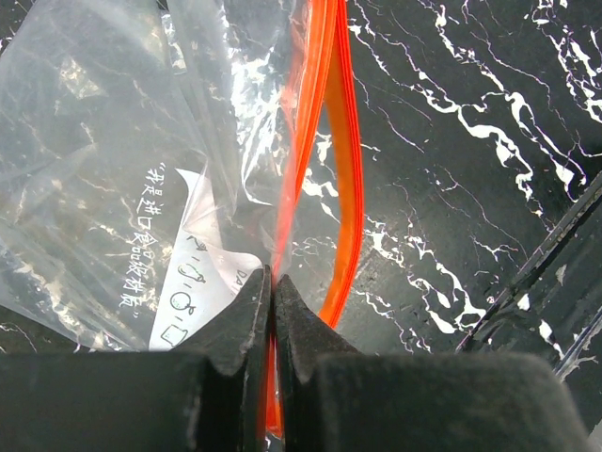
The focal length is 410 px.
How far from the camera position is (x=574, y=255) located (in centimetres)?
36.8

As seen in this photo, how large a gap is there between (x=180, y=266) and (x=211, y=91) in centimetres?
13.6

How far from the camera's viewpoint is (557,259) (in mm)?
364

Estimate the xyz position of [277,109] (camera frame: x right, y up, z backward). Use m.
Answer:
(-0.019, 0.092, -0.323)

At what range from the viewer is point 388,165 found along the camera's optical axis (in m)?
0.338

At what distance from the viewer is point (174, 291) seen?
291mm

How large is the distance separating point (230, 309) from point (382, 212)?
243 mm

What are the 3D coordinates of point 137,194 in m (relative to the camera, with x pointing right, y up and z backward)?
(-0.121, 0.023, -0.295)

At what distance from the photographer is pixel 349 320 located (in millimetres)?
316

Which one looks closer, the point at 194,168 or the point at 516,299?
the point at 194,168

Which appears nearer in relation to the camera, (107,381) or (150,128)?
(107,381)

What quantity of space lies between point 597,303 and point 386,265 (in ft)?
0.655

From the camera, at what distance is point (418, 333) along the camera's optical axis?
0.327 m

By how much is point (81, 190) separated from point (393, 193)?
0.240 meters

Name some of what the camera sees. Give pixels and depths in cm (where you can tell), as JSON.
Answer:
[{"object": "strip", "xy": [345, 169]}, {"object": "bag", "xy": [74, 179], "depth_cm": 28.5}]

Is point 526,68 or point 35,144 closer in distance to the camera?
point 35,144

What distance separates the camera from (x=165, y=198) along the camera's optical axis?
11.75 inches

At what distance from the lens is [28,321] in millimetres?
267
